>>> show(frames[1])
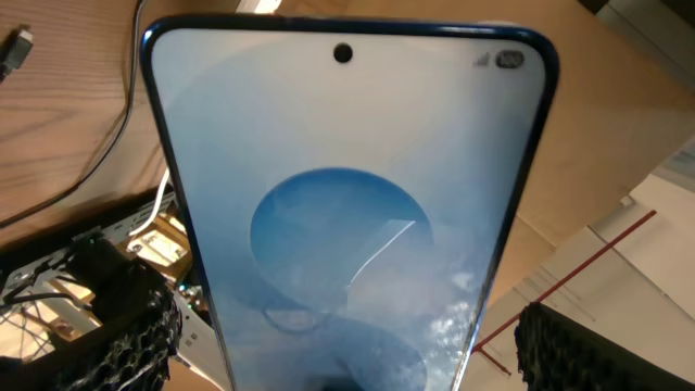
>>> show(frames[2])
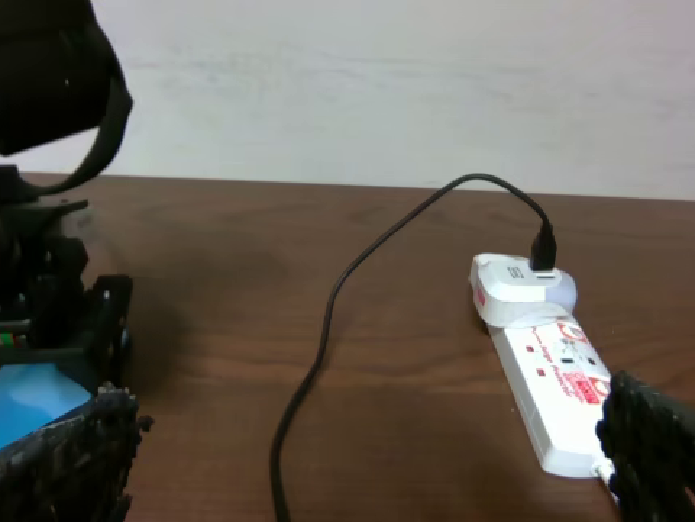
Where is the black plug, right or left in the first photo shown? Left.
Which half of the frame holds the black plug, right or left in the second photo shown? Right.
